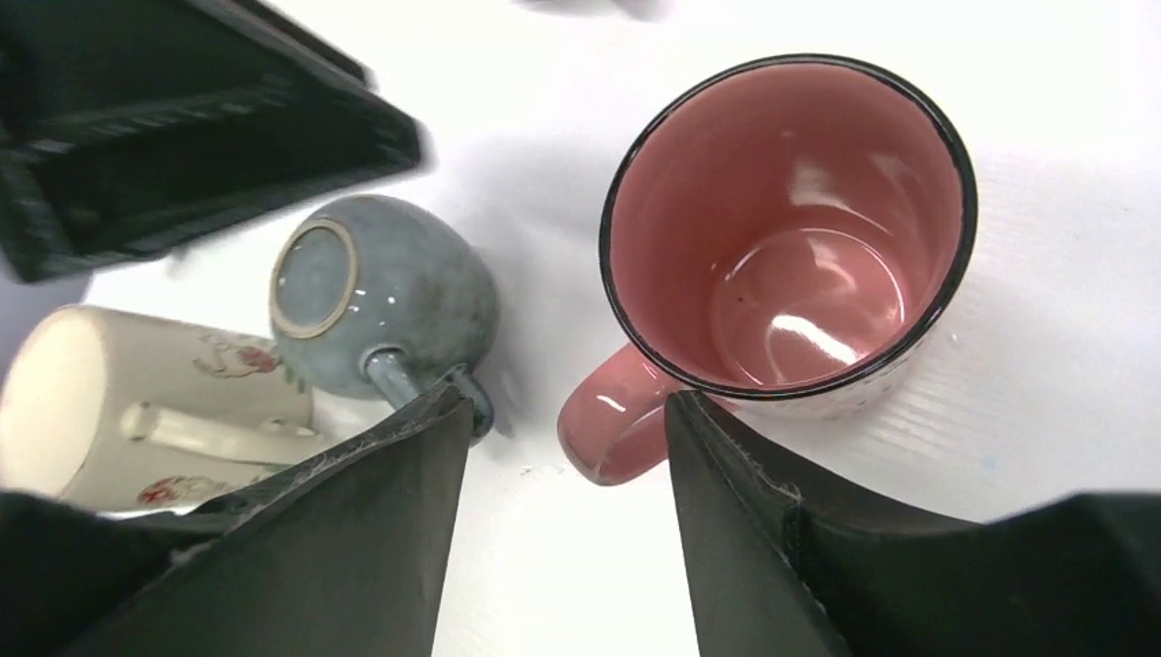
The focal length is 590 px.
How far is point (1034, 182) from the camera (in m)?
0.217
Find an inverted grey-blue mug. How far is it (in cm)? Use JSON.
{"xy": [375, 293], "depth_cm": 24.0}
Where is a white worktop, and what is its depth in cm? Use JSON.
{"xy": [1069, 412], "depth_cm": 20.0}
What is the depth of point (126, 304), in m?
0.471
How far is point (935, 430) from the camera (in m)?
0.216
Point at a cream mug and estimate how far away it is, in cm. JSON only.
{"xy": [125, 397], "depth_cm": 26.6}
